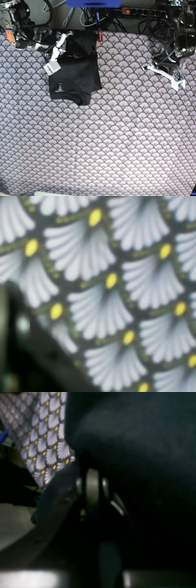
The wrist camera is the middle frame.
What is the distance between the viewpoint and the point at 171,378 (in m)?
0.172

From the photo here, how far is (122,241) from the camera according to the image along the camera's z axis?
151 mm

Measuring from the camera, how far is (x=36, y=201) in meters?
0.132

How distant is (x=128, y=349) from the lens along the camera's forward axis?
158 millimetres

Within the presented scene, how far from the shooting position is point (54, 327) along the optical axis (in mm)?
139

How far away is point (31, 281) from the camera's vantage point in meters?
0.133

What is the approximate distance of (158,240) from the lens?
0.160 m

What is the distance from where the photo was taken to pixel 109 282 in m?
0.150
